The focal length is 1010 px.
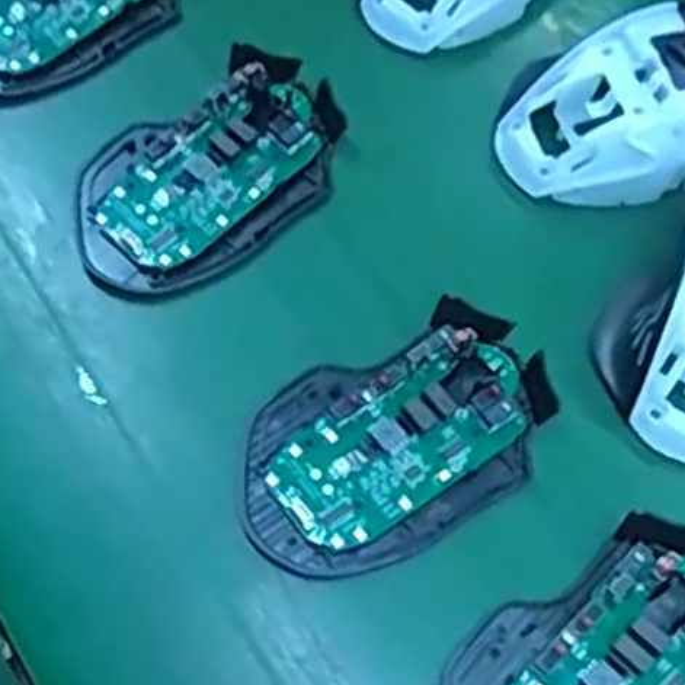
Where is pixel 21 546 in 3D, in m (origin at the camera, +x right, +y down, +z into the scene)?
(-0.113, 0.071, 0.340)

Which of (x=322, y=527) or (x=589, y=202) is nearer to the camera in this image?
(x=322, y=527)

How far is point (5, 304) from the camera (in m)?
0.38

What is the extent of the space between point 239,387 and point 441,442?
2.96 inches

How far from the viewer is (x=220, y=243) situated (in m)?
0.39

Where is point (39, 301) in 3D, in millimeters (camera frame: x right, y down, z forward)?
(-115, -15, 379)

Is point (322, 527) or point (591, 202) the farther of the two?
point (591, 202)

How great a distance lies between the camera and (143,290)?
1.245 feet

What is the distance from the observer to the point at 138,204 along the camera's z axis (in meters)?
0.39

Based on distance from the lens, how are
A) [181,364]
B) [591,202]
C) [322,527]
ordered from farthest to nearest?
[591,202] > [181,364] > [322,527]

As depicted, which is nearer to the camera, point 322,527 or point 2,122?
point 322,527

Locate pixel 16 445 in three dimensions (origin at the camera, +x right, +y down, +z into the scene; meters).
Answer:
(-0.118, 0.037, 0.355)

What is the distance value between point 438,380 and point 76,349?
0.13 meters

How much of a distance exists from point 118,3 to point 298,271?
0.477 feet

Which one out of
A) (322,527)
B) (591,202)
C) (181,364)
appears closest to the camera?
(322,527)

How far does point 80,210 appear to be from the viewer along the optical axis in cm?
39.1

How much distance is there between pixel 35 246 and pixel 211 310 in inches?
2.93

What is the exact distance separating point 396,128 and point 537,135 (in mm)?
55

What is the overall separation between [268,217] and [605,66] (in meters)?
0.14

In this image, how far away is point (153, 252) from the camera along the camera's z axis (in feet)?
1.26

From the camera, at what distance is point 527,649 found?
32.9 centimetres

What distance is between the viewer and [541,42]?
18.10 inches

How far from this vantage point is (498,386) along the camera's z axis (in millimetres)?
363
